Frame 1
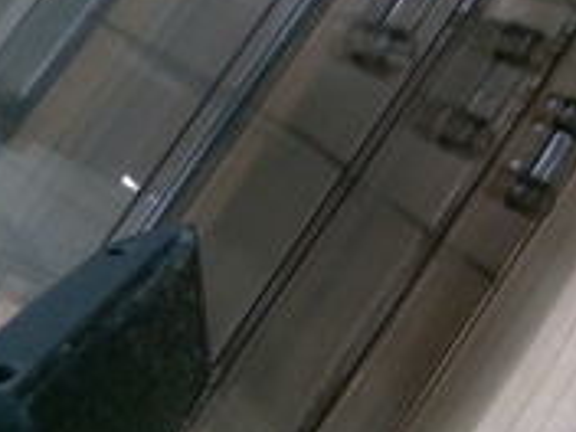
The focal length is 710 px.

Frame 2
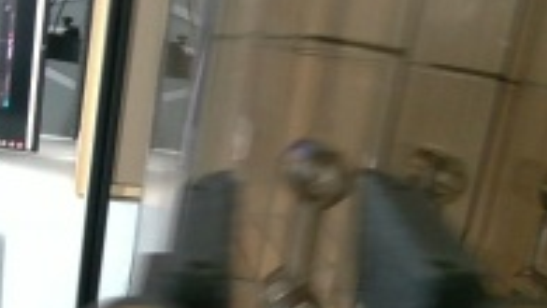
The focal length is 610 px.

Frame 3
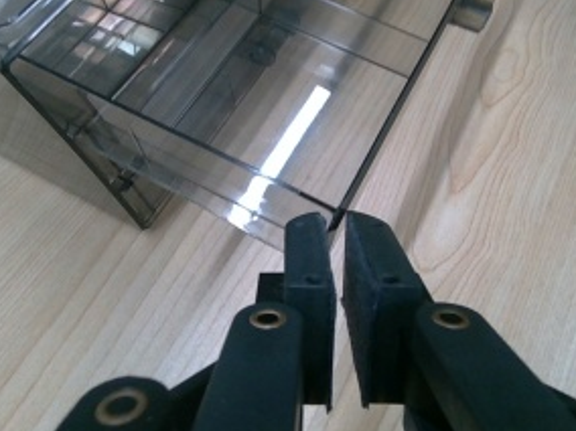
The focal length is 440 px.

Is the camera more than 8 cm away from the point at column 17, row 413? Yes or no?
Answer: Yes.
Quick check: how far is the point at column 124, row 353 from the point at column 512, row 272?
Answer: ~16.8 cm.
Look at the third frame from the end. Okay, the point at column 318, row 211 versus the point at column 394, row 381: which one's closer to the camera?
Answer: The point at column 318, row 211.
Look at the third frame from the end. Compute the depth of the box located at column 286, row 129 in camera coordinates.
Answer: ~14.8 cm.
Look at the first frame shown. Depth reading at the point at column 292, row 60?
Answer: ~14.2 cm.
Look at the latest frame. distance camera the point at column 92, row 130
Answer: ~13.5 cm.
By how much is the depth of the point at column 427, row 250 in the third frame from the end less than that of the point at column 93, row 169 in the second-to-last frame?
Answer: 89.2 cm.
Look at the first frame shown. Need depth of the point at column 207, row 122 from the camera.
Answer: ~14.2 cm.
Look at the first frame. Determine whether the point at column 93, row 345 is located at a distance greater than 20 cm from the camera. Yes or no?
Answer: No.
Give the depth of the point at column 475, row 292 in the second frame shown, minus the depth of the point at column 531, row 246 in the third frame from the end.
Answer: -12.3 cm.
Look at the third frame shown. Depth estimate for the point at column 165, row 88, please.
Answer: ~18.4 cm.
